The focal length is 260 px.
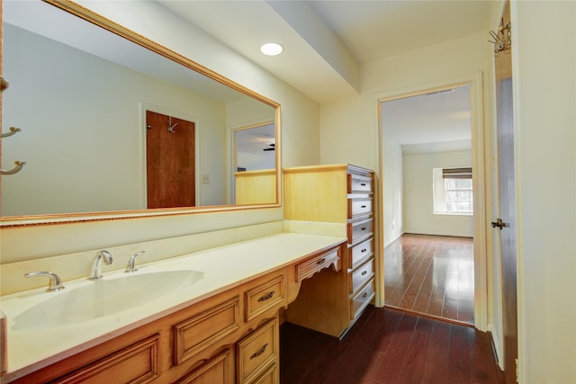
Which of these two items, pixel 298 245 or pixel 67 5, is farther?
pixel 298 245

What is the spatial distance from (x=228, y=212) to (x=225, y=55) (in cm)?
110

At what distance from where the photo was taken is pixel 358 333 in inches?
84.4

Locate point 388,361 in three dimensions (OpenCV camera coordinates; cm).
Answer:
(70, 119, 178)

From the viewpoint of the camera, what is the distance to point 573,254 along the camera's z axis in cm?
65

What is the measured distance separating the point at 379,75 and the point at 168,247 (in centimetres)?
256

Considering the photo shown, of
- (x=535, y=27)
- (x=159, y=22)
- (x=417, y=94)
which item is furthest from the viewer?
(x=417, y=94)

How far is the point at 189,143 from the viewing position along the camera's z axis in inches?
61.7

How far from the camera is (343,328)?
2.06m

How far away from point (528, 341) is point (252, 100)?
2083 millimetres

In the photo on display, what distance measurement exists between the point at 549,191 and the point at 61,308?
1.66 metres

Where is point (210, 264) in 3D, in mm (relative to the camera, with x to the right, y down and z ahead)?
(-382, 358, 1254)

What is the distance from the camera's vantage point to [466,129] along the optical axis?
16.4ft

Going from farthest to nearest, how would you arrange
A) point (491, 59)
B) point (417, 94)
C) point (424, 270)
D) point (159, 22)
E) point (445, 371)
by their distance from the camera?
1. point (424, 270)
2. point (417, 94)
3. point (491, 59)
4. point (445, 371)
5. point (159, 22)

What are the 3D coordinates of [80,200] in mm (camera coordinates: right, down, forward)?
(-880, 34, 1084)

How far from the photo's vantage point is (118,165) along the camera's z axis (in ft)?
4.02

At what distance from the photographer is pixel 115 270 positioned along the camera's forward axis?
114cm

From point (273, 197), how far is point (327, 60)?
3.93 ft

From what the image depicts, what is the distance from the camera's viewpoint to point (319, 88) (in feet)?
8.38

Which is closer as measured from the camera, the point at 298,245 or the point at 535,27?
the point at 535,27

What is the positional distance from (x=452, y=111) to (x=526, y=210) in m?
3.62

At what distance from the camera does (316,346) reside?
196cm

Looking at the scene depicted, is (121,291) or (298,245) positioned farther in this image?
(298,245)
